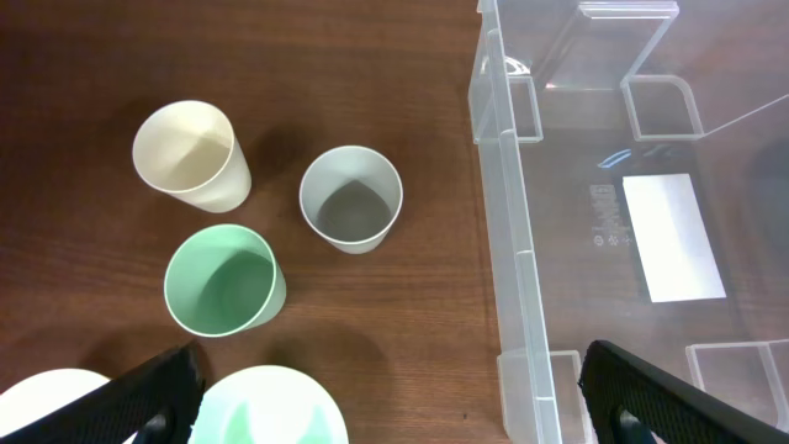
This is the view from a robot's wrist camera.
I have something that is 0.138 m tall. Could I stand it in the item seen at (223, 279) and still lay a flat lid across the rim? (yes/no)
no
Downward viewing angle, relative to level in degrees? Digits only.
72
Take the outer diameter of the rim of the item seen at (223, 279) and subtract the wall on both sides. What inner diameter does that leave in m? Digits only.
0.072
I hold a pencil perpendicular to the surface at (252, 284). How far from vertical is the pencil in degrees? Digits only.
9
